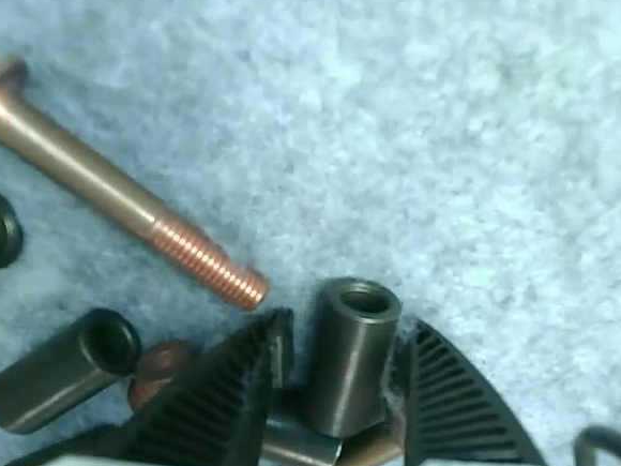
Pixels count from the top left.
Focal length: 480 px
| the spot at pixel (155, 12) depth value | 9.2 centimeters |
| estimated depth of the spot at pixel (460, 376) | 9.8 centimeters |
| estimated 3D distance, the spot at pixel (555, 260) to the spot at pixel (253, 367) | 7.2 centimeters |
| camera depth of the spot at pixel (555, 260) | 11.0 centimeters |
